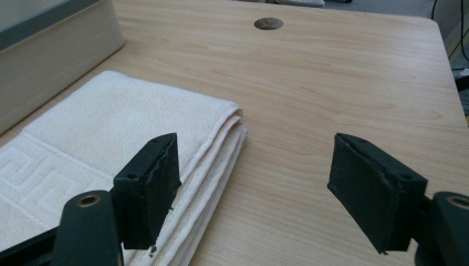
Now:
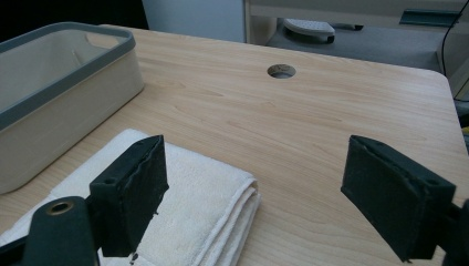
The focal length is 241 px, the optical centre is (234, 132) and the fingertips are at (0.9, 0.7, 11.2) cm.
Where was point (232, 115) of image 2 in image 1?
[218, 64]
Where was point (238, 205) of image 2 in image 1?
[222, 131]
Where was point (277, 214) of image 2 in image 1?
[264, 149]
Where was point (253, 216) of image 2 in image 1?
[240, 148]
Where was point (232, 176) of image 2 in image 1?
[216, 105]
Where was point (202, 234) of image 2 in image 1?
[186, 158]
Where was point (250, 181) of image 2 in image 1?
[235, 109]
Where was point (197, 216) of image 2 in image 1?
[179, 142]
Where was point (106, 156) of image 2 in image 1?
[84, 95]
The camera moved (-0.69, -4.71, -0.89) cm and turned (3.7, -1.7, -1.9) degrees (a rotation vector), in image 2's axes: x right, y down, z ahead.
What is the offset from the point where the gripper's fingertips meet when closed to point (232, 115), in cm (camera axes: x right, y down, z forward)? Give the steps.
In image 1: (218, 64)
Lens distortion: small
Without the rotation = (218, 64) rotated by (-3.7, 1.7, 1.9) degrees = (227, 80)
Shift in y = 80 - 115 = -35 px
Pixels from centre = 80 - 132 = -52 px
Depth = (focal length * move down - pixels from centre * move ahead) / shift = (241 * (-4.71) - (-52) * (-0.89)) / (-35) = (-1135.11 - 46.28) / (-35) = -1181.39 / (-35) = 33.8 cm
Right of the camera = (x - centre x) * depth / focal length = (232 - 234) * 33.8 / 241 = -0.3 cm
Down from the camera = (y - centre y) * depth / focal length = (115 - 132) * 33.8 / 241 = -2.4 cm
From the fingertips = (right, down, depth) - fingertips = (-0.3, -2.4, 33.8) - (0.9, 0.7, 11.2) = (-1.2, -3.1, 22.6) cm
Would the fingertips close on that exact spot? no
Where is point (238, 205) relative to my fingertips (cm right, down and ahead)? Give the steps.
In image 1: (222, 131)
Lens distortion: small
Without the rotation = (222, 131) rotated by (-3.7, 1.7, 1.9) degrees = (229, 146)
Shift in y = 146 - 205 = -59 px
Pixels from centre = 146 - 132 = 14 px
Depth = (focal length * move down - pixels from centre * move ahead) / shift = (241 * (-4.71) - 14 * (-0.89)) / (-59) = (-1135.11 - (-12.46)) / (-59) = -1122.65 / (-59) = 19.0 cm
Right of the camera = (x - centre x) * depth / focal length = (238 - 234) * 19.0 / 241 = 0.3 cm
Down from the camera = (y - centre y) * depth / focal length = (205 - 132) * 19.0 / 241 = 5.8 cm
From the fingertips = (right, down, depth) - fingertips = (0.3, 5.8, 19.0) - (0.9, 0.7, 11.2) = (-0.6, 5.1, 7.8) cm
Would the fingertips close on that exact spot? no
